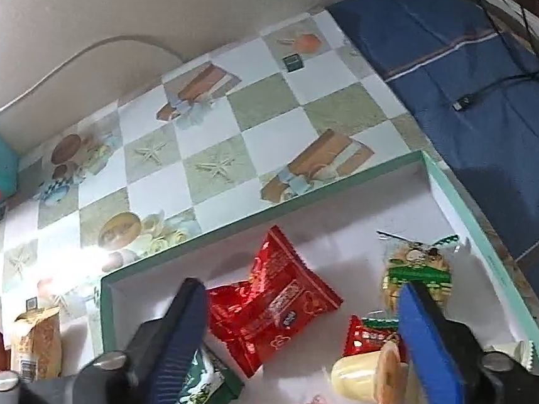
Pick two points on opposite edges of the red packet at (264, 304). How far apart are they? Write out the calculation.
Real size ≈ 8.3 cm
Edge pixels: (221, 343), (307, 266)
Size in pixels = sqrt((307 - 221)^2 + (343 - 266)^2) = 115 px
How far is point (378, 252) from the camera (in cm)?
29.0
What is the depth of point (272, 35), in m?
0.445
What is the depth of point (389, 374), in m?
0.211
